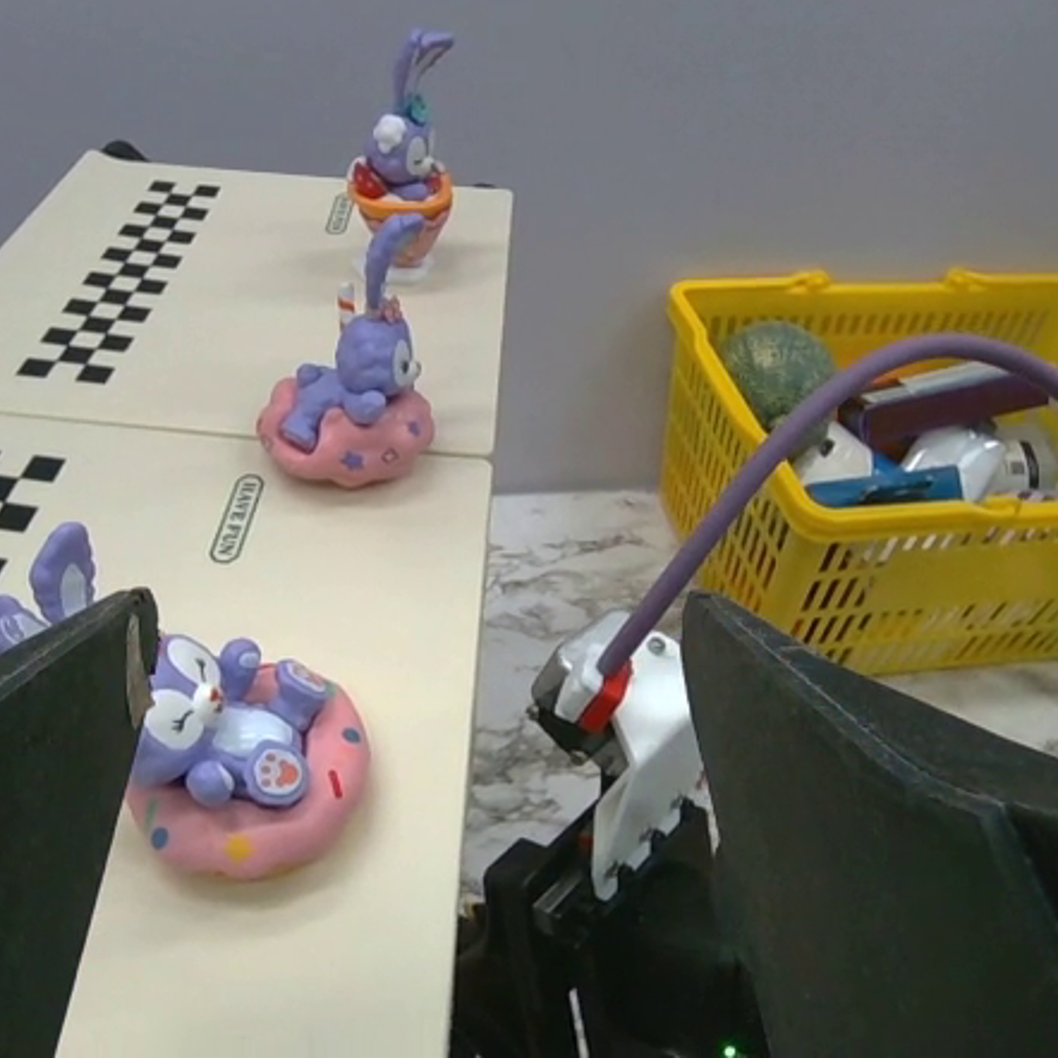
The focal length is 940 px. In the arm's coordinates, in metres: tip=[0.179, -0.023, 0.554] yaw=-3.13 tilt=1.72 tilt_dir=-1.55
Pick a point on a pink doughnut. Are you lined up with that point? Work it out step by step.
Pink doughnut: at (245, 841)
Spot straight below the gripper: (398, 929)
Offset right in the picture ≈ -0.038 m
Offset up in the picture ≈ 0.014 m
Picture right, in the arm's axes = (cos(yaw), sin(yaw)) = (cos(-3.13), sin(-3.13)) = (-1.000, -0.012)
Picture up, in the arm's axes = (-sin(yaw), cos(yaw)) = (0.012, -1.000)
Move = offset right · picture right + offset up · picture up = -0.038 · (-1.000, -0.012) + 0.014 · (0.012, -1.000) = (0.038, -0.014) m
Target = tip + move = (0.179, -0.023) + (0.038, -0.014) = (0.217, -0.037) m
Distance to move = √(0.038² + (-0.014)²) = 0.040 m
Lined up (within 0.02 m)? 0.040 ≥ 0.02, so no
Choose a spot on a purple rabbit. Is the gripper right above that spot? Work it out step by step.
Purple rabbit: at (398, 154)
Spot straight below the gripper: (398, 929)
Offset right in the picture ≈ -0.014 m
Offset up in the picture ≈ 0.310 m
Picture right, in the arm's axes = (cos(yaw), sin(yaw)) = (cos(-3.13), sin(-3.13)) = (-1.000, -0.012)
Picture up, in the arm's axes = (-sin(yaw), cos(yaw)) = (0.012, -1.000)
Move = offset right · picture right + offset up · picture up = -0.014 · (-1.000, -0.012) + 0.310 · (0.012, -1.000) = (0.018, -0.310) m
Target = tip + move = (0.179, -0.023) + (0.018, -0.310) = (0.197, -0.333) m
Distance to move = √(0.018² + (-0.310)²) = 0.311 m
Lined up (within 0.02 m)? 0.311 ≥ 0.02, so no
